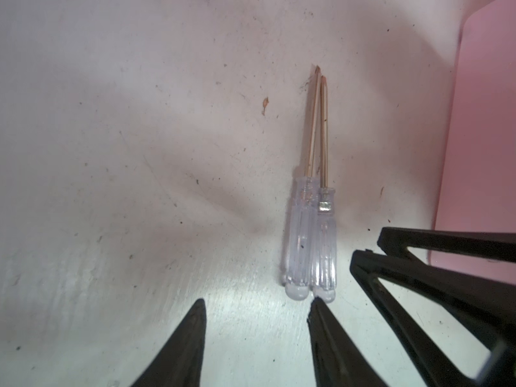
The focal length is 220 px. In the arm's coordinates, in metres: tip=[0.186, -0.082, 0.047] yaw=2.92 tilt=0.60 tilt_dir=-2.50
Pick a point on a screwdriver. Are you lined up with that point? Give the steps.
Screwdriver: pixel (304, 204)
Spot straight below the gripper: (226, 277)
Offset right in the picture ≈ 0.049 m
Offset up in the picture ≈ 0.041 m
Picture right, in the arm's axes = (cos(yaw), sin(yaw)) = (cos(2.92), sin(2.92)) = (-0.976, 0.220)
Picture up, in the arm's axes = (-sin(yaw), cos(yaw)) = (-0.220, -0.976)
Move = offset right × picture right + offset up × picture up = 0.049 × (-0.976, 0.220) + 0.041 × (-0.220, -0.976) = (-0.057, -0.029) m
Target = tip + move = (0.186, -0.082) + (-0.057, -0.029) = (0.129, -0.111) m
Distance to move = √((-0.057)² + (-0.029)²) = 0.064 m
Lined up (within 0.02 m)? 0.064 ≥ 0.02, so no
